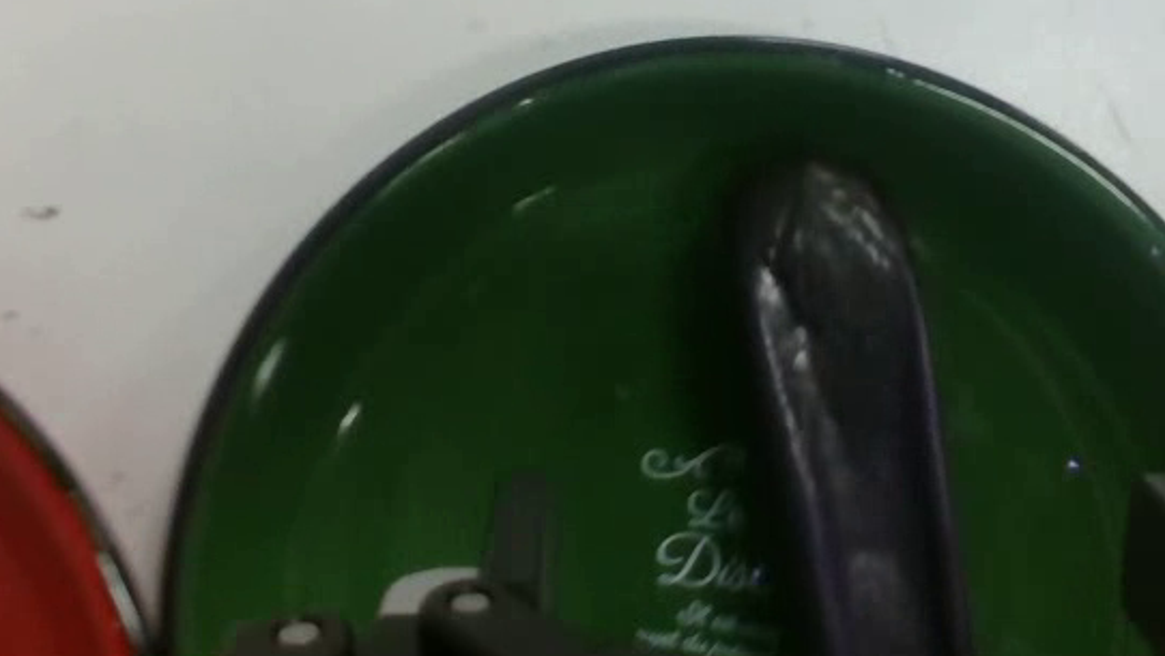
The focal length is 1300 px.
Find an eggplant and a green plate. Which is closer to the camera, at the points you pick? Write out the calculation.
Eggplant: pixel (841, 364), depth ≈ 25.8 cm
Green plate: pixel (467, 343), depth ≈ 28.6 cm
Comparison: 25.8 < 28.6
Closer: eggplant
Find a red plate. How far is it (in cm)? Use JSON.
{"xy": [13, 622], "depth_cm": 26.8}
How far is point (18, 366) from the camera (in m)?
0.296
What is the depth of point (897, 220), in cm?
27.0
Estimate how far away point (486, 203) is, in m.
0.282
